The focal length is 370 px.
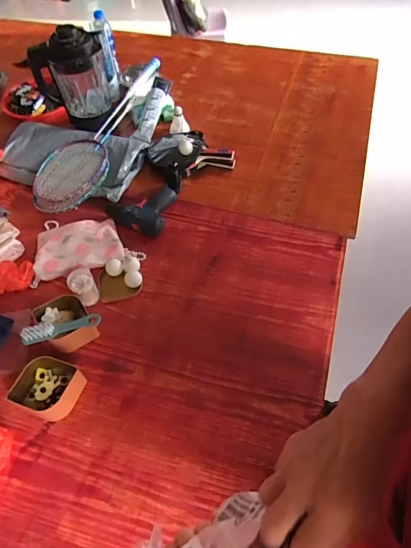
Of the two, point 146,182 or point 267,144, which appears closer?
point 146,182

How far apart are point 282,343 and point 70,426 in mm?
440

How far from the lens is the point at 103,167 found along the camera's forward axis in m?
1.028

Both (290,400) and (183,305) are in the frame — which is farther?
(183,305)

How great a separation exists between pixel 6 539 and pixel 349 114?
1390 millimetres

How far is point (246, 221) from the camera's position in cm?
97.4

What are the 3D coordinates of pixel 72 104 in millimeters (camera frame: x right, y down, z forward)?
(-401, -512, 1129)

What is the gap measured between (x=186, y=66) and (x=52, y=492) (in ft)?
4.488

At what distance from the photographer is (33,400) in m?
0.711

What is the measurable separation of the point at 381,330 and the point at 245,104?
1.465 metres

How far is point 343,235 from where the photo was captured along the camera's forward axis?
3.099 ft

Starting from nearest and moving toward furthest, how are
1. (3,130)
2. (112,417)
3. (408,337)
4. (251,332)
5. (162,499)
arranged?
(408,337), (162,499), (112,417), (251,332), (3,130)

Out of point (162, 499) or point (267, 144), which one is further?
point (267, 144)

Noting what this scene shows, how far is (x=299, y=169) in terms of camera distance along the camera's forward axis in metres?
1.073

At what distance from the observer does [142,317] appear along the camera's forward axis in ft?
2.686

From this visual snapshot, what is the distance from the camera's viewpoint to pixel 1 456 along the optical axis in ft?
2.062

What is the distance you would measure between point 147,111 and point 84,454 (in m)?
0.956

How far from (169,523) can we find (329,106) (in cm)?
126.1

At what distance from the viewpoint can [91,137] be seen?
109.2cm

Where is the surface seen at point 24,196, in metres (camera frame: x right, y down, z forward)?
(-0.510, -0.217, 1.054)

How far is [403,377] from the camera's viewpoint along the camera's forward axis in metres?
0.290

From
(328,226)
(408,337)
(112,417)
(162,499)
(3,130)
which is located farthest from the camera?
(3,130)

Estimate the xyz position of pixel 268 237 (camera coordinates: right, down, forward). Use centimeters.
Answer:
(16.0, -9.3, 94.7)
